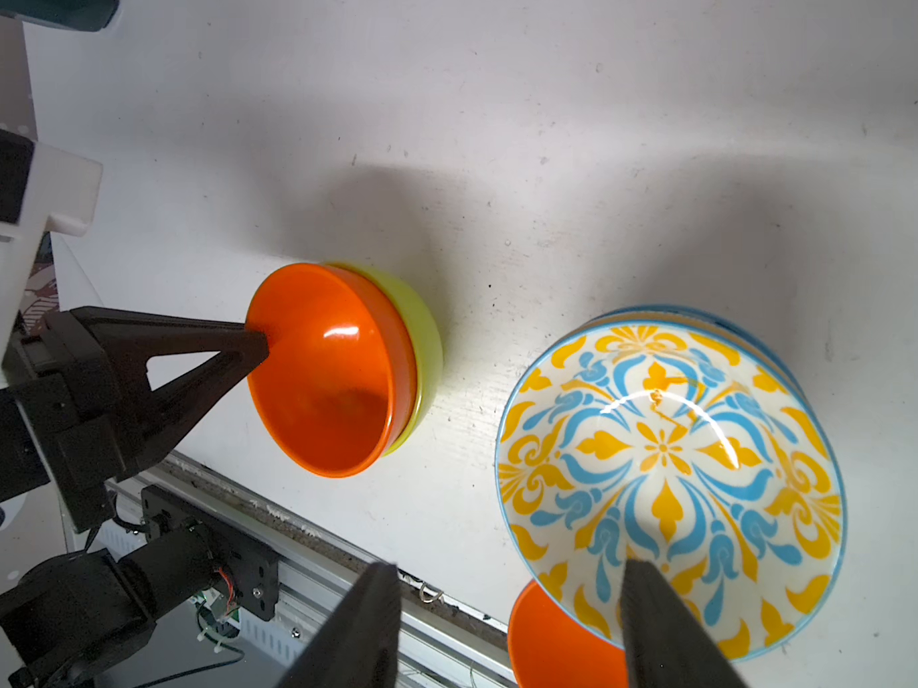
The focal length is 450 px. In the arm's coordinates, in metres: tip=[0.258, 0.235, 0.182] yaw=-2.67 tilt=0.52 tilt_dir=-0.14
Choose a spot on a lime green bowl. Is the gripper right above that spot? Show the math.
Lime green bowl: at (425, 330)
Where the gripper would land: (624, 403)
Gap right in the image ≈ -0.118 m
Gap up in the image ≈ 0.020 m
Image right, in the arm's axes = (cos(yaw), sin(yaw)) = (cos(-2.67), sin(-2.67)) = (-0.891, -0.454)
Image up, in the arm's axes = (-sin(yaw), cos(yaw)) = (0.454, -0.891)
Move = gap right × image right + gap up × image up = -0.118 × (-0.891, -0.454) + 0.020 × (0.454, -0.891) = (0.114, 0.036) m
New position = tip + move = (0.258, 0.235) + (0.114, 0.036) = (0.372, 0.271) m
Length of the move = √(0.114² + 0.036²) = 0.120 m
Lined up (within 0.02 m)? 0.120 ≥ 0.02, so no
